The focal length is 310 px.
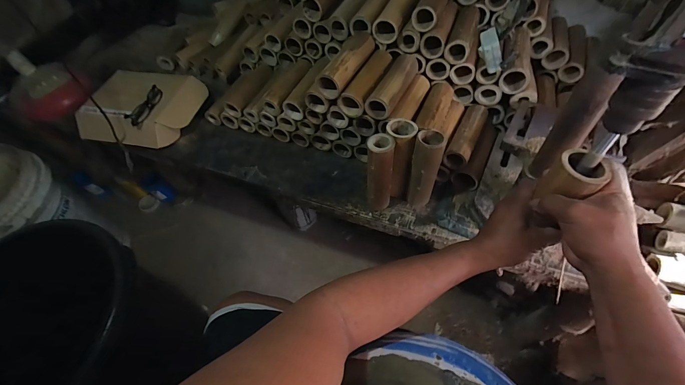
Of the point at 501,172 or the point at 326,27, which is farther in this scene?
the point at 326,27

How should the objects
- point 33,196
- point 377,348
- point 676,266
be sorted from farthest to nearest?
1. point 33,196
2. point 676,266
3. point 377,348

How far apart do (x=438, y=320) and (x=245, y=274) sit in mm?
771

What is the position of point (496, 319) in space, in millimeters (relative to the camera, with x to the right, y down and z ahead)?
(506, 417, 1004)

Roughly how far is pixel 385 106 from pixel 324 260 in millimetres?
725

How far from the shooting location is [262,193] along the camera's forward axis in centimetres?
135.2

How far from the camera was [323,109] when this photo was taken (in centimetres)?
67.8

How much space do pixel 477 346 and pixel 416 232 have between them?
582 mm

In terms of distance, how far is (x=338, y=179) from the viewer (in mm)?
742

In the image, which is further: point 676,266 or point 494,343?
point 494,343

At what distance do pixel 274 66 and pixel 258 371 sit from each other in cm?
81.0

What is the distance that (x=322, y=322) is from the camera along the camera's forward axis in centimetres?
32.6

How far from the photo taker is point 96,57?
3.123 ft

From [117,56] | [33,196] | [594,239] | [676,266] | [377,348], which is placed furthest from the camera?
[117,56]

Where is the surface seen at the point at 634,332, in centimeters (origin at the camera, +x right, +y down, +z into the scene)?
(28.2, 13.6, 29.7)

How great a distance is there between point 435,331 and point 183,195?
1199 mm

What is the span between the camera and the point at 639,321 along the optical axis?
294 mm

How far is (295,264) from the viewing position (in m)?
1.173

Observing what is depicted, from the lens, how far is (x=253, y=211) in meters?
1.398

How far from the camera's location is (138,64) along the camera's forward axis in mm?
1107

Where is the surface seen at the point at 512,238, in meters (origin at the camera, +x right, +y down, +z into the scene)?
(0.227, 0.061, 0.409)

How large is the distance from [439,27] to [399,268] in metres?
0.528

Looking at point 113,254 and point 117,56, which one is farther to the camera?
point 117,56
